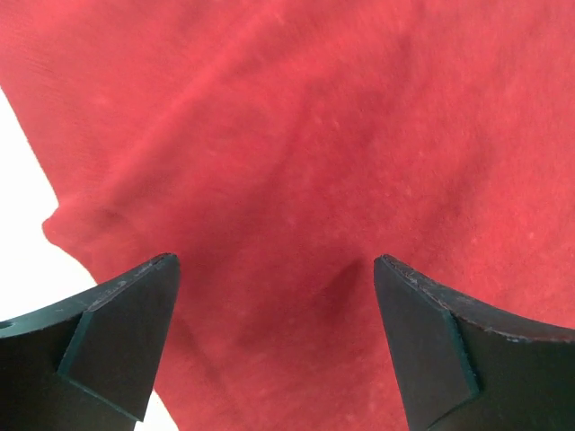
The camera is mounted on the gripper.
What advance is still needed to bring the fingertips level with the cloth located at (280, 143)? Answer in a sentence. It's 4 centimeters.
